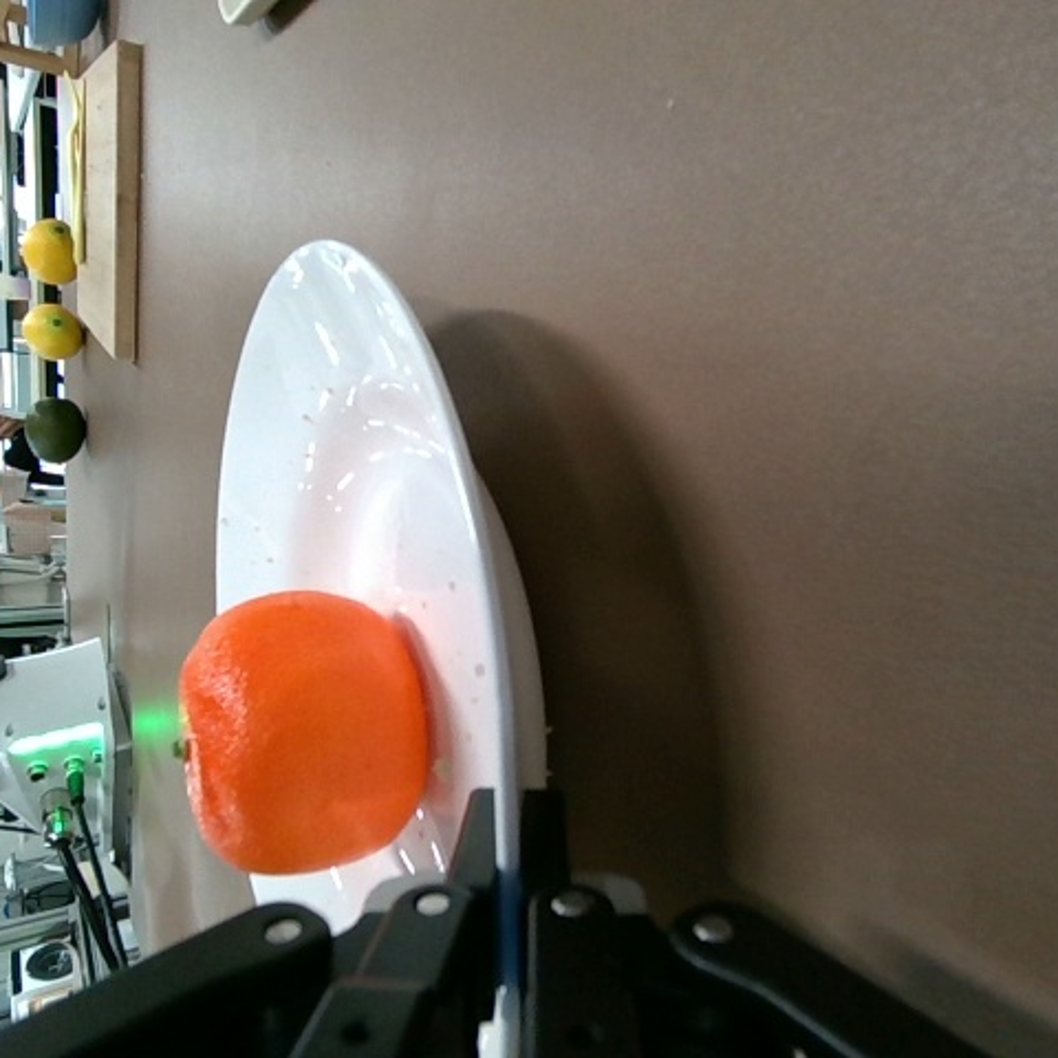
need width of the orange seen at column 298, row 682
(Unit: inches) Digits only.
2.2
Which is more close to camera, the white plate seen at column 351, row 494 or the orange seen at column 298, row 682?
orange
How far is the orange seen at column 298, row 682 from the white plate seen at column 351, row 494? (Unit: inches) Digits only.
3.0
